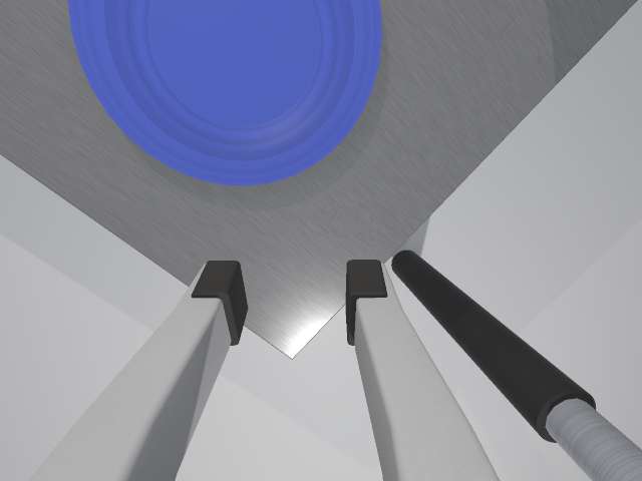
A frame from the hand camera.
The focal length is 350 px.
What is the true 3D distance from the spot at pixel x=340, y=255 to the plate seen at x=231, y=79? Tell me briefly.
Roughly 0.211 metres.

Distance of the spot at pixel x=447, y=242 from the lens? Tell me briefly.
Depth: 1.089 metres.

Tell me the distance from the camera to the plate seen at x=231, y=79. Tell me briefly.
I'd say 0.330 metres.

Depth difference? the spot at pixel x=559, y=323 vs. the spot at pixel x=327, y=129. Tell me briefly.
Roughly 0.891 metres.

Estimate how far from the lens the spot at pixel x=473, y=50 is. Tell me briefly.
I'd estimate 0.355 metres.

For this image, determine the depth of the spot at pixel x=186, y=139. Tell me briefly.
It's 0.332 metres away.

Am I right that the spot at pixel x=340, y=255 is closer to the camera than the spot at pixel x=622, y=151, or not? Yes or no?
Yes

